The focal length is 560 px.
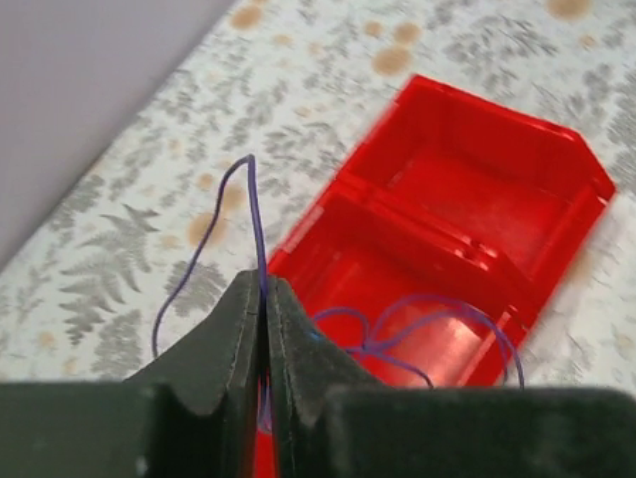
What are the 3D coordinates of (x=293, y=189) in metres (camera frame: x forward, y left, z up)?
(0.545, 0.024, 0.049)

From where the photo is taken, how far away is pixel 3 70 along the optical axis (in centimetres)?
48.5

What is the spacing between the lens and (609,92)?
518 millimetres

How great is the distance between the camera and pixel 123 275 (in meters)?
0.543

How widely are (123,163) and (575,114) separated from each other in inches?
18.13

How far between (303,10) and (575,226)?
40.2cm

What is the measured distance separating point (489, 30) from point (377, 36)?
0.115 meters

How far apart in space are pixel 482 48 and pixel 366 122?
5.54 inches

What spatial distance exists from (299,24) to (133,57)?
0.195 meters

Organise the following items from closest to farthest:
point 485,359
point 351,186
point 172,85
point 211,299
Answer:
1. point 485,359
2. point 351,186
3. point 211,299
4. point 172,85

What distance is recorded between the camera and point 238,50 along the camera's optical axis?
2.125 ft

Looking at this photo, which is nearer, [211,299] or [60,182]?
[211,299]

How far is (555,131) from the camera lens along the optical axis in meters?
0.423

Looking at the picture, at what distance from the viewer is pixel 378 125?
460mm

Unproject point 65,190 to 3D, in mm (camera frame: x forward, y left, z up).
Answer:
(608, 287, 55)

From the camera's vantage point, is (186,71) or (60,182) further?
(186,71)

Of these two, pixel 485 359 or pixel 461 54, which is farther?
pixel 461 54

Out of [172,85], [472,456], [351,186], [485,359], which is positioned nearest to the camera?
[472,456]

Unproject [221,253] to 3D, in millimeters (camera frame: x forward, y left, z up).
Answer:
(530, 93, -13)

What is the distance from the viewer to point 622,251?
455mm

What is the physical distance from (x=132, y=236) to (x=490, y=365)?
1.189ft

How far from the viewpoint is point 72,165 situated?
0.599 metres

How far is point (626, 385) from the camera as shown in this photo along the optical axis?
1.359ft
